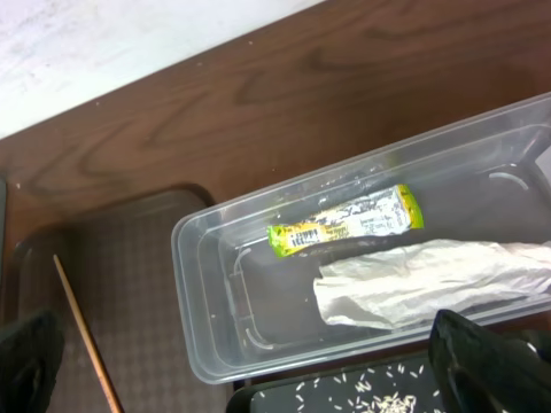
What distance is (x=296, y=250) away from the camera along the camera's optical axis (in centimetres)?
35.4

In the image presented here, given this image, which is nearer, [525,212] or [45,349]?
[45,349]

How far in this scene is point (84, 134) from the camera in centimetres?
50.5

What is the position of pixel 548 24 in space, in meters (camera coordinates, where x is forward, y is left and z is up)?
(0.389, -0.267, 0.179)

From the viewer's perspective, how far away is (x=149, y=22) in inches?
16.88

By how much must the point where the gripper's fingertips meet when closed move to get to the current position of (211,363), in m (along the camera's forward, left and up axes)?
(0.181, 0.039, -0.083)

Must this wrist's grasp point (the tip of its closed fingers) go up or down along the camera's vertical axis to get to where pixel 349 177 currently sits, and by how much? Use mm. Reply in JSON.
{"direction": "up", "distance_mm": 60}

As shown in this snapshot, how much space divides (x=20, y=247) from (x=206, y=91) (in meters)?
0.330

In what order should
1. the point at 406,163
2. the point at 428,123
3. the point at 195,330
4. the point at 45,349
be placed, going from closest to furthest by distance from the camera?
the point at 45,349, the point at 195,330, the point at 406,163, the point at 428,123

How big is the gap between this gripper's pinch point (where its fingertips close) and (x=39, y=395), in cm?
4.9

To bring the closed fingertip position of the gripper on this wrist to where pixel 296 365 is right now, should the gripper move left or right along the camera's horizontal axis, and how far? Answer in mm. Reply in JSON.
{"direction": "right", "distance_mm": 26}

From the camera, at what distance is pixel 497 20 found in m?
0.403

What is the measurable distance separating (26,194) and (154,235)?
0.232m

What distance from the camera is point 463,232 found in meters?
0.350

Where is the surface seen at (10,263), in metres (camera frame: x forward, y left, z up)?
(0.474, 0.360, -0.078)

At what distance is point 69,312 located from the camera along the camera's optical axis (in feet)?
1.410

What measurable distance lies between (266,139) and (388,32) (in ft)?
0.595

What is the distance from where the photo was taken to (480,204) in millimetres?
353

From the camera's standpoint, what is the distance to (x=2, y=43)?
40.1 cm

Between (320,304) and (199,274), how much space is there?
0.373 ft

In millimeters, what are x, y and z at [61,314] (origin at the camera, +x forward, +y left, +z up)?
(432, 262, -133)

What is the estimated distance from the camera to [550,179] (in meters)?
0.325

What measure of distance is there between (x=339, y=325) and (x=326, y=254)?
0.067 metres

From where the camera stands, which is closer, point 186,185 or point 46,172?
point 186,185

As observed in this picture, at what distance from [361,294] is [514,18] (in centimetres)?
32.3

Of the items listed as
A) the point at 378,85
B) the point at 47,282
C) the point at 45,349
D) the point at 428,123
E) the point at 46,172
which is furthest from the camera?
the point at 46,172

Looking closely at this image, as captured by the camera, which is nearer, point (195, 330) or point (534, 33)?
point (195, 330)
